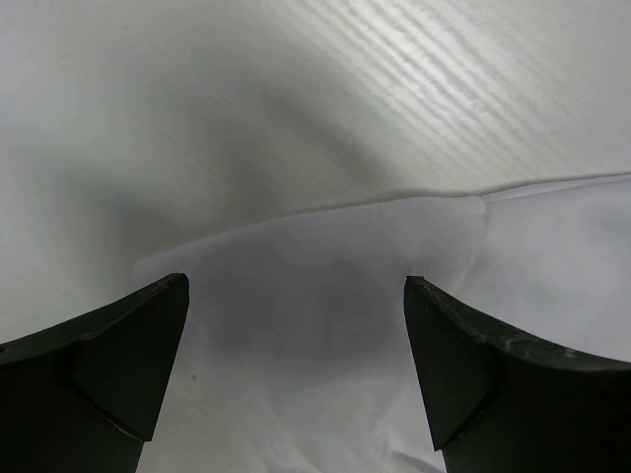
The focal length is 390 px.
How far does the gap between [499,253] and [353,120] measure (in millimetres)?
81

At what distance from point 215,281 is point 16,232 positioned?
8.5 centimetres

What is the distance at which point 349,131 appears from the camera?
0.140m

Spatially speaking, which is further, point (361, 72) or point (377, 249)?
point (377, 249)

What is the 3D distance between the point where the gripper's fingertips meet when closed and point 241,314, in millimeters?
37

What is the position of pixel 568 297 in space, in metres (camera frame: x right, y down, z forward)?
(0.112, 0.024, 0.165)

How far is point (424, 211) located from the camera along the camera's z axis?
0.497ft

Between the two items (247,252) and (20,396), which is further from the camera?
(247,252)

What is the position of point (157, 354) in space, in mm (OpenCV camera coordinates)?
(-47, 36, 120)

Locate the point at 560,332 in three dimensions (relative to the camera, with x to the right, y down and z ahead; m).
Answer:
(0.113, 0.042, 0.172)

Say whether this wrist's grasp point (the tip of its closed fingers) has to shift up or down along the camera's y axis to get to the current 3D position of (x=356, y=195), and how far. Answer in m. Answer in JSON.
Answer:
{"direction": "up", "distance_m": 0.034}

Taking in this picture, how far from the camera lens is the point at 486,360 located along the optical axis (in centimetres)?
7.9

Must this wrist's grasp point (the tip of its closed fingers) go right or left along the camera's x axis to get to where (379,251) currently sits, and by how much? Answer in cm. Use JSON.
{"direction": "right", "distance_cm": 3.4}

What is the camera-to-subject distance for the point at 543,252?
15.7cm

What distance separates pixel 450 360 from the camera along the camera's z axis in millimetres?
100

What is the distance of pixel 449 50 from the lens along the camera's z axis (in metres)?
0.129

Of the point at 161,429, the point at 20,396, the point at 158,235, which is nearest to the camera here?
the point at 20,396

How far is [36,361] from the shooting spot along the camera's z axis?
69mm

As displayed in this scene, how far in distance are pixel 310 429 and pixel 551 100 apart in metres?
0.182

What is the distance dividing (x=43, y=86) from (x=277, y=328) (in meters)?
0.130

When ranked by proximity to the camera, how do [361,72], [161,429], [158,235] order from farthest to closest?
1. [161,429]
2. [158,235]
3. [361,72]

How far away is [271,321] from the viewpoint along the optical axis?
0.174 metres

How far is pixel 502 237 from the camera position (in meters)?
0.155

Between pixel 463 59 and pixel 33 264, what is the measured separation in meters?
0.189

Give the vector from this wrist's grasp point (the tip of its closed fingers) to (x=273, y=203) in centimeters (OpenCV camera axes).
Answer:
(-0.8, -3.1, 0.2)

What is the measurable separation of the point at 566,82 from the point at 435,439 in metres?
0.126
